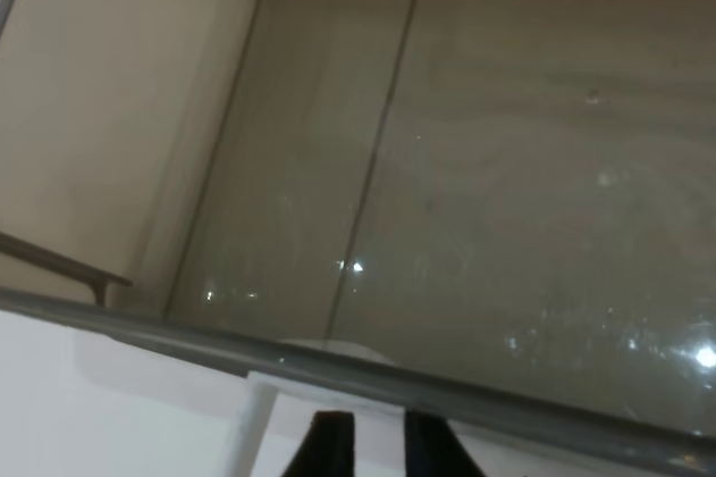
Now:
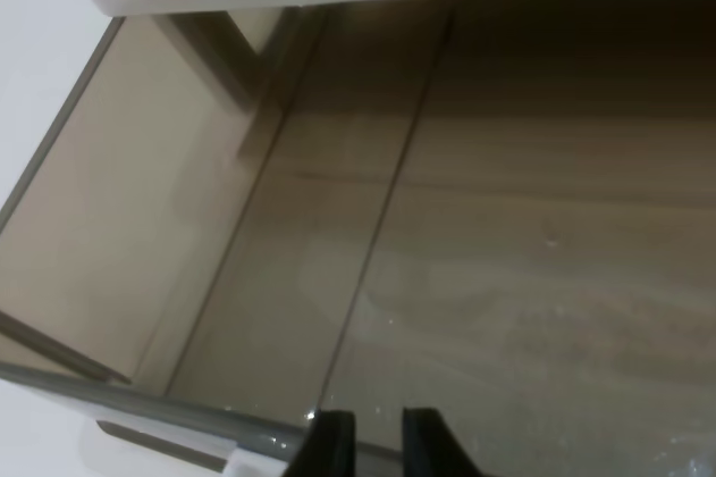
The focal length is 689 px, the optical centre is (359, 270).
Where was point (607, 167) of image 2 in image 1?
out of view
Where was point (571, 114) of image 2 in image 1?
out of view
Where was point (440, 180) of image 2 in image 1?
out of view
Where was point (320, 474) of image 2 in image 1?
on the gripper
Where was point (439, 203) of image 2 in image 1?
out of view
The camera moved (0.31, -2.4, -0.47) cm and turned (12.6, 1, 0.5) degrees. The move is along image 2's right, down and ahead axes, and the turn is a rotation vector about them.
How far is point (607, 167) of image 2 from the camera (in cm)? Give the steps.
In image 1: out of view, so can't triangulate
Depth ≈ 24.8 cm
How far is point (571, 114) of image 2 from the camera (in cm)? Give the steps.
In image 1: out of view, so can't triangulate
Depth ≈ 26.4 cm
